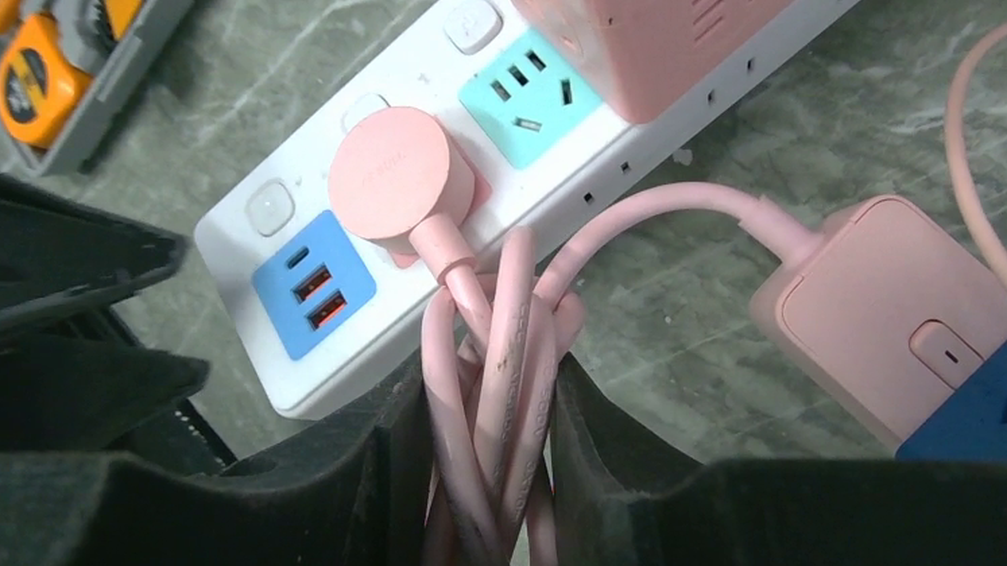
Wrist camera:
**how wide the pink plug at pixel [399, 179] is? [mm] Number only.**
38

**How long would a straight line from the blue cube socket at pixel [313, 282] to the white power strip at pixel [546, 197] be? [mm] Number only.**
74

